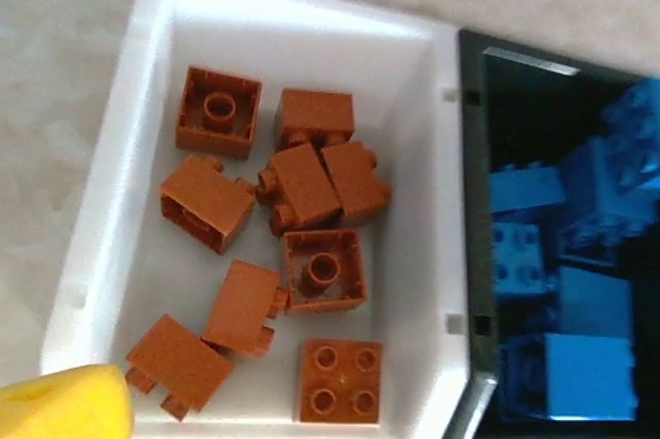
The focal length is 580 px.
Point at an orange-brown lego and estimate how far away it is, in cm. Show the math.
Position in the image: (340, 371)
Opposite edges: (299, 380), (379, 383)
Size in the image = √((379 - 299)² + (383 - 380)²) = 80 px
Physical size ≈ 3.1 cm
Distance = focal length · physical size / size in the image = 580 · 3.1 / 80 = 22.5 cm
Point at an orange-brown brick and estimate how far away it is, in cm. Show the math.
Position in the image: (173, 359)
Opposite edges: (139, 342), (211, 396)
Size in the image = √((211 - 139)² + (396 - 342)²) = 90 px
Physical size ≈ 3.1 cm
Distance = focal length · physical size / size in the image = 580 · 3.1 / 90 = 20.0 cm
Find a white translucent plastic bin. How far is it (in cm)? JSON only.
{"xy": [247, 38], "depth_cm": 22.8}
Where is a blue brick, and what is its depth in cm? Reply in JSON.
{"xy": [649, 145], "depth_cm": 24.6}
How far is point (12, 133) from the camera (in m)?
0.238
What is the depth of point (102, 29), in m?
0.269
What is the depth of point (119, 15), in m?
0.275
